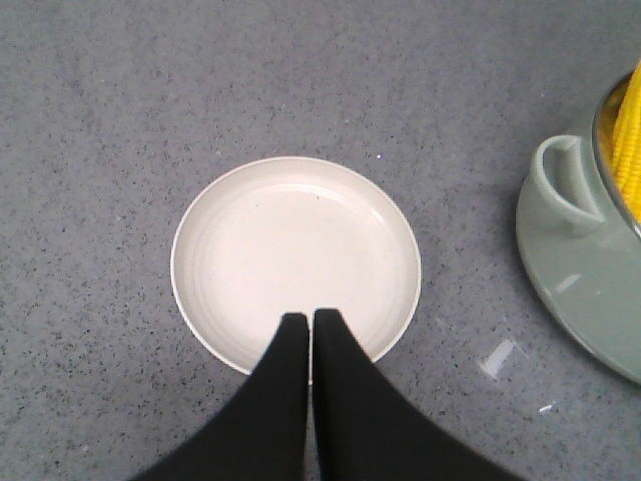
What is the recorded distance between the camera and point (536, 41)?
1.957 ft

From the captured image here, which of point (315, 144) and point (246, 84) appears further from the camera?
point (246, 84)

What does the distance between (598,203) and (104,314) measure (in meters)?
0.35

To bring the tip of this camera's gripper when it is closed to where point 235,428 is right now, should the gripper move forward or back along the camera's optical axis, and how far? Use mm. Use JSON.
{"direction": "back", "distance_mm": 48}

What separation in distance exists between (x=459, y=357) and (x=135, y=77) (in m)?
0.40

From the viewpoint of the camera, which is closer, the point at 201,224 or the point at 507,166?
the point at 201,224

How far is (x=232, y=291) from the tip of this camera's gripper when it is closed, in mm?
275

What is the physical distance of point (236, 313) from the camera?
0.38 m

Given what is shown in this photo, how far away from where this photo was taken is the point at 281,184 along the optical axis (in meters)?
0.44

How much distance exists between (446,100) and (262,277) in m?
0.28

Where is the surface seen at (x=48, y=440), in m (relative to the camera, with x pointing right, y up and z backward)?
(-0.172, -0.146, -0.334)

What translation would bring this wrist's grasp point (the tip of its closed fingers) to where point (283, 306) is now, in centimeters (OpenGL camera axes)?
(-1.9, -3.7, -26.7)

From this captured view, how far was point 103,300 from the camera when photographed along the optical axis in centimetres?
38.4

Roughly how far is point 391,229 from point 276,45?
260mm

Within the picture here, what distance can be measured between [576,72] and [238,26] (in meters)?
0.39

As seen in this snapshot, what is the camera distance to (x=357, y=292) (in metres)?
0.40

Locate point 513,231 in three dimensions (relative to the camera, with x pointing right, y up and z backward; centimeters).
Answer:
(18.4, -1.1, -45.3)

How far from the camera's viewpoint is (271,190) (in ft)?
1.43

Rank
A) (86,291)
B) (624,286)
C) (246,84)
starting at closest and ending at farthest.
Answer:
(624,286) → (86,291) → (246,84)

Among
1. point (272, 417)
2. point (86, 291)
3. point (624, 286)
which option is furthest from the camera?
point (86, 291)

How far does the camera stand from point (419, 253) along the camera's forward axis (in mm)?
399

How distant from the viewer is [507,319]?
0.41 meters

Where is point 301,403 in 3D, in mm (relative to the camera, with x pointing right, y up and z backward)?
(-1, -30, -82)

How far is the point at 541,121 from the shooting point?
1.726ft

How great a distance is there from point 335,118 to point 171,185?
174mm

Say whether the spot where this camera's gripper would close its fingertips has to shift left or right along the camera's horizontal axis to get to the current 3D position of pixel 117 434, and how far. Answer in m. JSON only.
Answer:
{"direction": "left", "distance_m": 0.128}

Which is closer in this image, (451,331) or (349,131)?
(451,331)
